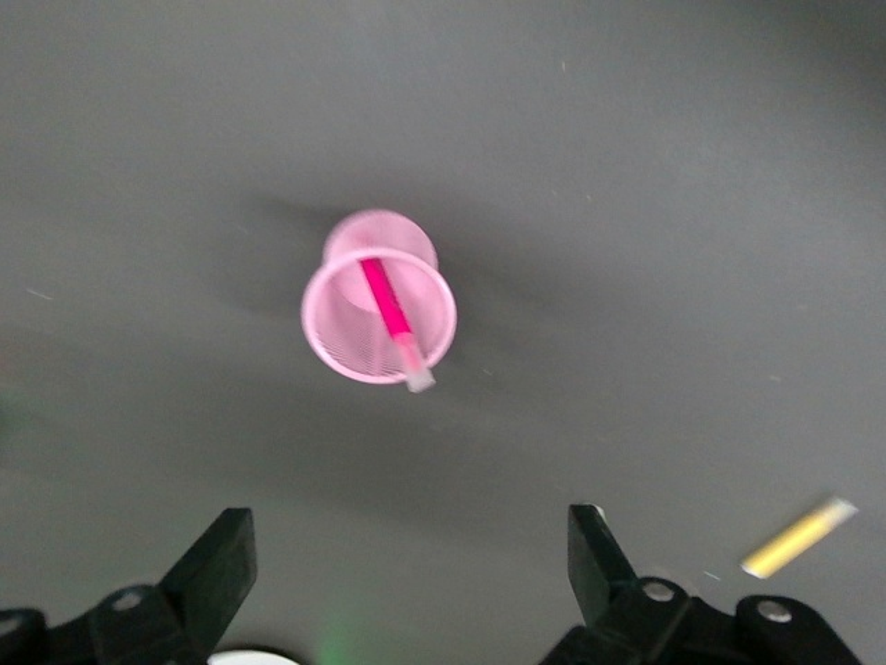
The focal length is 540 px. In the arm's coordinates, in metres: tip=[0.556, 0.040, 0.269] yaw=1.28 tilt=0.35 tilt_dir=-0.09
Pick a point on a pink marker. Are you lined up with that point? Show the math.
Pink marker: at (420, 380)
Spot straight below the gripper: (405, 279)
Error right in the image: about 0.006 m
Error up in the image: about -0.039 m
Image right, in the arm's axes = (cos(yaw), sin(yaw)) = (cos(1.28), sin(1.28)) = (0.287, 0.958)
Image up, in the arm's axes = (-sin(yaw), cos(yaw)) = (-0.958, 0.287)
Move = error right * image right + error up * image up = 0.006 * (0.287, 0.958) + (-0.039) * (-0.958, 0.287) = (0.039, -0.005) m
Goal = tip + move = (0.556, 0.040) + (0.039, -0.005) = (0.595, 0.035) m
Distance to move = sqrt(0.039^2 + (-0.005)^2) = 0.039 m
Lined up (within 0.02 m)? 0.039 >= 0.02, so no
